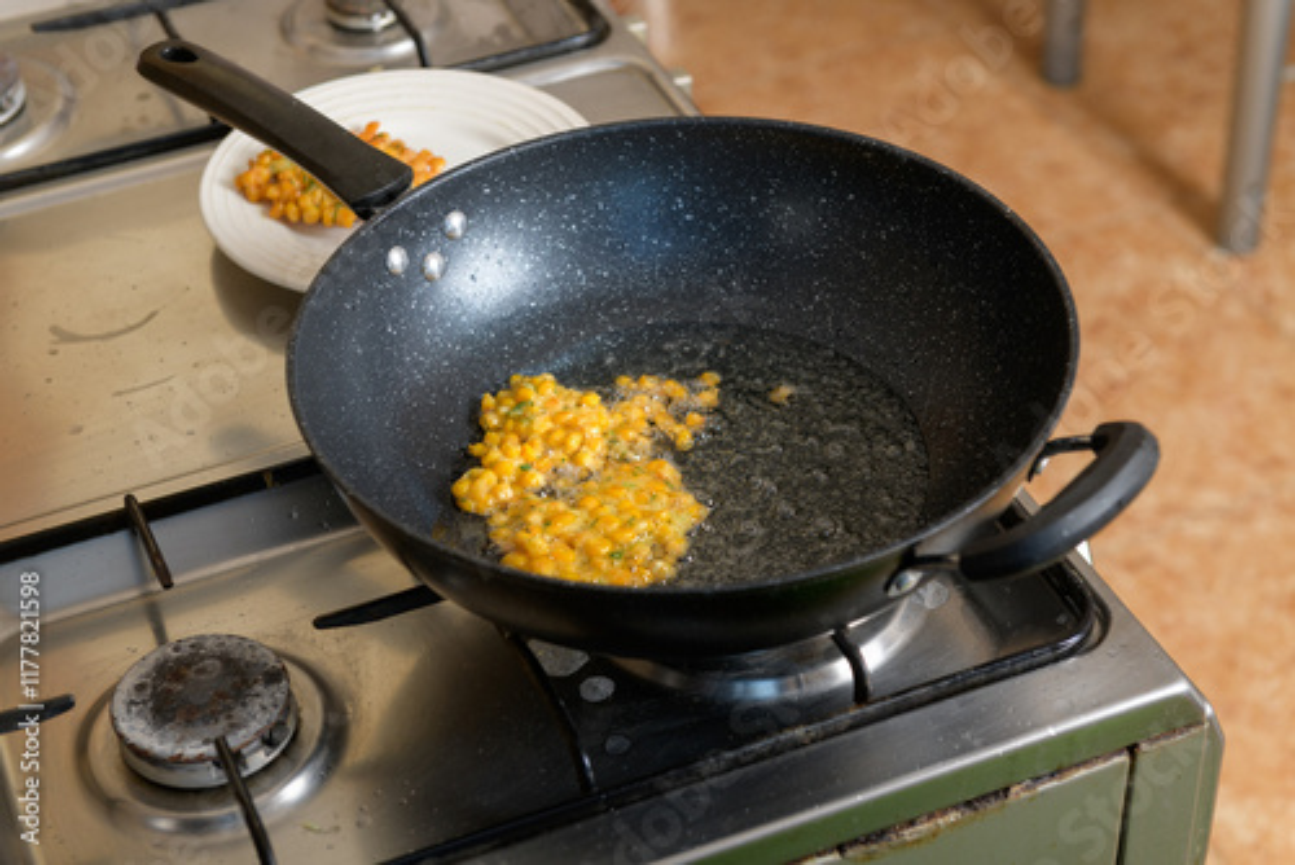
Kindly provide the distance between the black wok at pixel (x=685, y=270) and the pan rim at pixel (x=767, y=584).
11.8 in

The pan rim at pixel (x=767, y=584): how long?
11.4 in

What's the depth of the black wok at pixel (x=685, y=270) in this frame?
44.1 in

